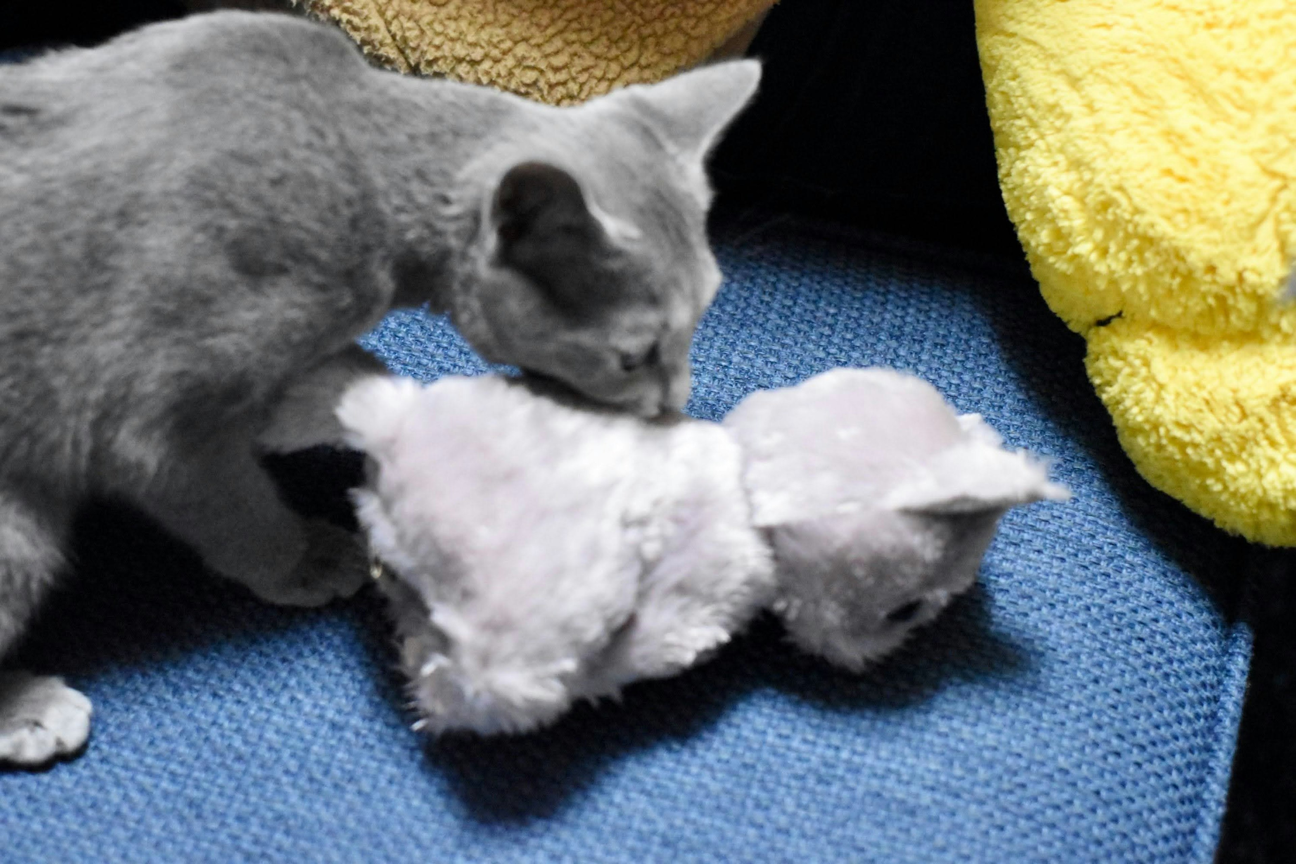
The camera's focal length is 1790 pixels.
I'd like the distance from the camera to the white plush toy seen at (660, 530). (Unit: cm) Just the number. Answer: 46.5
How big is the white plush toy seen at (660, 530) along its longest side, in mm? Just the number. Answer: 180
